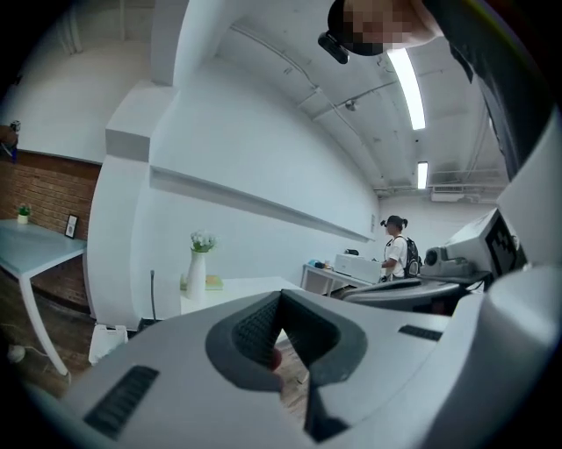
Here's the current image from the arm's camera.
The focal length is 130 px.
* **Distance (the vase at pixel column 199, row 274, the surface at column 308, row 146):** 199 centimeters
